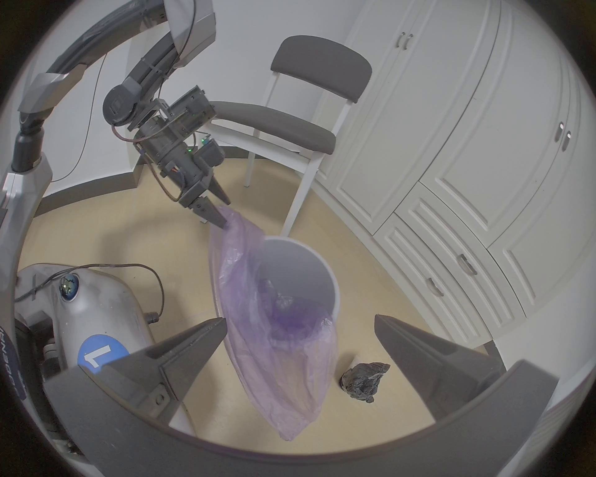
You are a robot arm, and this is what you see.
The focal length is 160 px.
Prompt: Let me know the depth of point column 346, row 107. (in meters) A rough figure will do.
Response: About 0.52 m.

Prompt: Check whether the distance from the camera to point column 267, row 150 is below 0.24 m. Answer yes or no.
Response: No

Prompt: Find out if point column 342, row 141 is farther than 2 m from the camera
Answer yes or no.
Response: No

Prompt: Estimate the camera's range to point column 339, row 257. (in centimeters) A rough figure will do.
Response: Roughly 75 cm from the viewpoint.

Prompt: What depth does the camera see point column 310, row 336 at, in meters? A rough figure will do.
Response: Maybe 0.23 m.

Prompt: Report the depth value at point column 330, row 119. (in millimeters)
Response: Around 834 mm.

